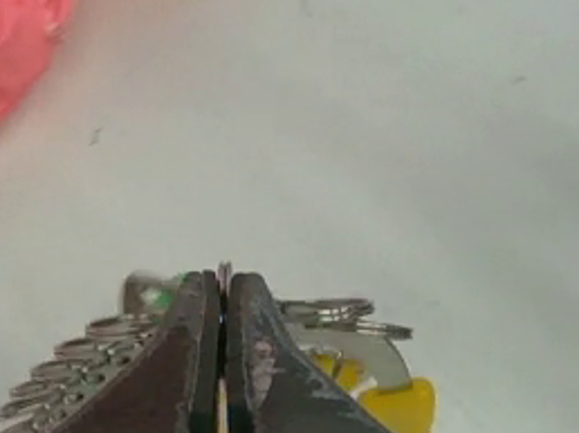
Quick one: depth of the point at [423, 234], in cm? Roughly is fine. Just the number.

37

The point at [508, 95] vs the point at [272, 254]: is the first one farther from the camera? (Y/N)

Y

Kindly provide the distance between the point at [423, 321] and the point at [272, 254]. Answer in cm. Roughly is fine. Just the number.

6

Say the depth of the point at [568, 299]. Answer in cm. Roughly is fine. Just the number.

36

Depth ordering question: the point at [223, 153] in front of the point at [436, 39] relative to the camera? (Y/N)

Y

